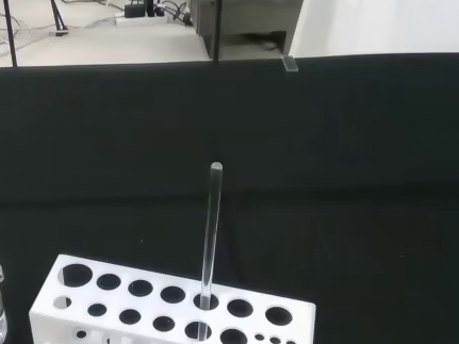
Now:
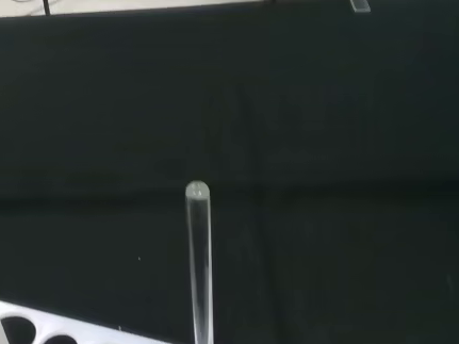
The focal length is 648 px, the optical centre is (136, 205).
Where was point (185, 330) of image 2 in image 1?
hidden
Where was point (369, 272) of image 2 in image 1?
[299, 248]
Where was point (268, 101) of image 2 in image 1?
[226, 135]
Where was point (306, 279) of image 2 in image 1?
[257, 253]
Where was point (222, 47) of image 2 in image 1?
[189, 94]
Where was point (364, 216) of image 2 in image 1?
[295, 213]
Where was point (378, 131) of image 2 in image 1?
[304, 157]
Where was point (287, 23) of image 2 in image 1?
[237, 78]
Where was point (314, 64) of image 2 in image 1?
[258, 109]
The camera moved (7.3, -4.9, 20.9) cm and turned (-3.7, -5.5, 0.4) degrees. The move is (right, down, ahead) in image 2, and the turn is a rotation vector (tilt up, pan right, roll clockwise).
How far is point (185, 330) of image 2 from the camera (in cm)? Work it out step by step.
Match in image 1: hidden, so can't triangulate
Depth: about 46.3 cm
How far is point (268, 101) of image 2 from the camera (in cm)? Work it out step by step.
Match in image 1: (226, 135)
Lens distortion: small
Without the rotation = (226, 135) rotated by (3.7, 5.5, -0.4) degrees = (291, 90)
Disparity in x = 291 - 268 = 23 px
Pixels from centre = 291 - 136 = 155 px
Depth = (focal length * move right - pixels from centre * move ahead) / disparity = (648 * 7.3 - 155 * 20.9) / 23 = (4730.4 - 3239.5) / 23 = 1490.9 / 23 = 64.8 cm
